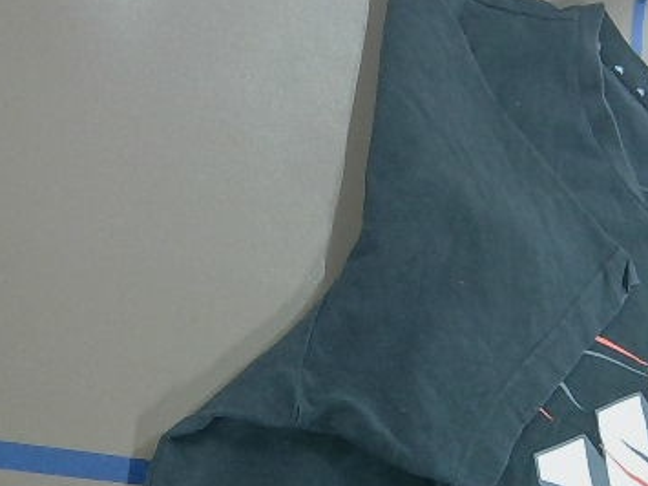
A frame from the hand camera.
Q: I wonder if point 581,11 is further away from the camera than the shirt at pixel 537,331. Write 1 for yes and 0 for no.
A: 1
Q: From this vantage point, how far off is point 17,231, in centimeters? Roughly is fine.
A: 34
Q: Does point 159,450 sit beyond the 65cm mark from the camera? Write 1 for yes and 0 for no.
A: 0
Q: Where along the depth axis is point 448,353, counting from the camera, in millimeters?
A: 407
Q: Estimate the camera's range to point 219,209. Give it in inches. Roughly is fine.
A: 15
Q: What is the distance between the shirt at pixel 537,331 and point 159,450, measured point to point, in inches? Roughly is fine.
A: 8
